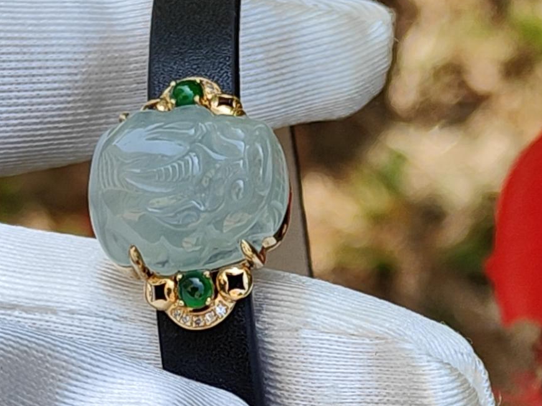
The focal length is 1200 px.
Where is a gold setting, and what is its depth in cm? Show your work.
Pixel: (221, 276)
Opposite edges: (203, 328), (205, 78)
Size in the image = √((205 - 203)² + (328 - 78)²) = 250 px
True size ≈ 2.6 cm
Depth = focal length · true size / size in the image = 1200 · 2.6 / 250 = 12.5 cm
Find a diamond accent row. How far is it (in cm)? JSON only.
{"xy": [201, 316], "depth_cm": 12.4}
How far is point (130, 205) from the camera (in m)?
0.12
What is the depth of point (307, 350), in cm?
13.0
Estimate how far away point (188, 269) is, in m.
0.12
